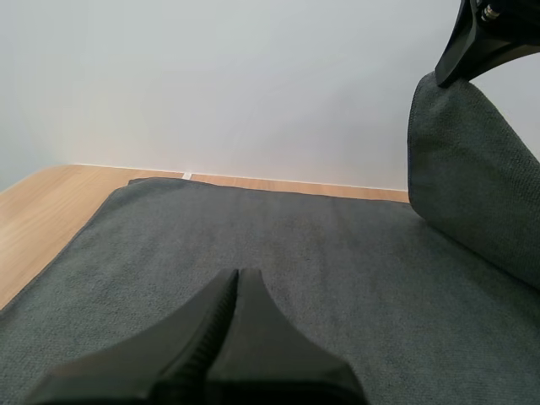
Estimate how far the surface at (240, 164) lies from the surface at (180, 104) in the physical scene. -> 117mm.
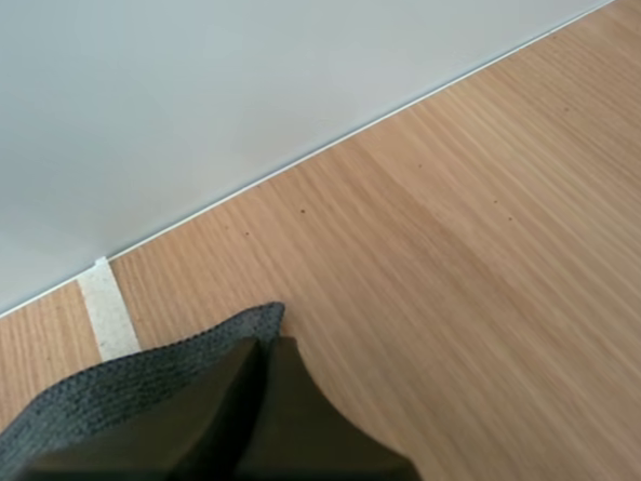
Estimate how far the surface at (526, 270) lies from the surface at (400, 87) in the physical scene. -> 81mm.
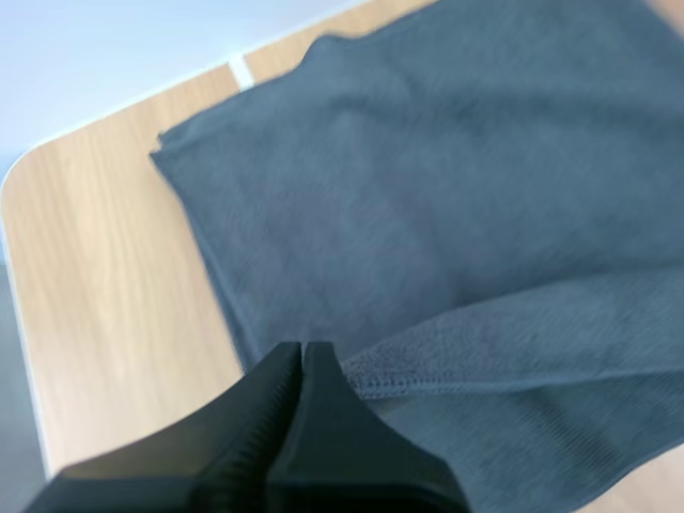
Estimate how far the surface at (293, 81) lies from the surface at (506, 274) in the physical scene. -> 217mm.
